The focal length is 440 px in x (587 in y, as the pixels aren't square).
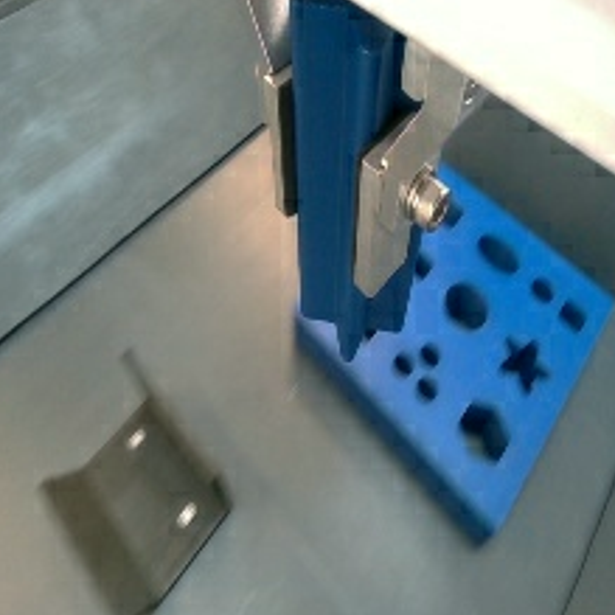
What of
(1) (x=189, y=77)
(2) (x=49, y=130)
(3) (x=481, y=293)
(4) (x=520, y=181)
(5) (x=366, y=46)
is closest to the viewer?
(5) (x=366, y=46)

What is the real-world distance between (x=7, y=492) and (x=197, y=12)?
45.7 centimetres

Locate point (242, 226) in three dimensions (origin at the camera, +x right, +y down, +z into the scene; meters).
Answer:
(-0.078, -0.074, 0.532)

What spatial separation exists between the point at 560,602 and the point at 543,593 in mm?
14

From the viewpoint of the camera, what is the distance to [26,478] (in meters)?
0.405

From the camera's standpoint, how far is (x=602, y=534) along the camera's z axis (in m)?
0.371

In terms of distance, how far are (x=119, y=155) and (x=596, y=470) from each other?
1.849 feet

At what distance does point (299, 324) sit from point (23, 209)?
0.310 meters

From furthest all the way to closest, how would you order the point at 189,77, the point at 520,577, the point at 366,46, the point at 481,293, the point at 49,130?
1. the point at 189,77
2. the point at 49,130
3. the point at 481,293
4. the point at 520,577
5. the point at 366,46

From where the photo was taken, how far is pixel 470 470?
0.356 m

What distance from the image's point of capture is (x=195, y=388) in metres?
0.442

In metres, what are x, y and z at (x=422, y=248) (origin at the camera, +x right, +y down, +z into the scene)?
(0.120, -0.046, 0.453)

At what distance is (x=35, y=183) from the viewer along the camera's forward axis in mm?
475

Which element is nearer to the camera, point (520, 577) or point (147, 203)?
point (520, 577)

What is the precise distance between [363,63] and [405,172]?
2.2 cm

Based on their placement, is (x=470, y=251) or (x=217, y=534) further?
(x=470, y=251)

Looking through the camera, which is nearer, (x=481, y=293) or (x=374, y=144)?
(x=374, y=144)

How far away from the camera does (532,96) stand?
6.6 centimetres

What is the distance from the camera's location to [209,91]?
56.8 cm

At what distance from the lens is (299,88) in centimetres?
11.6

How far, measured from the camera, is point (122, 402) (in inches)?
17.17

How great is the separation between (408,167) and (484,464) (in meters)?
0.303

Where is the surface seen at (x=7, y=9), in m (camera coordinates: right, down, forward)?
(-0.313, -0.233, 0.462)
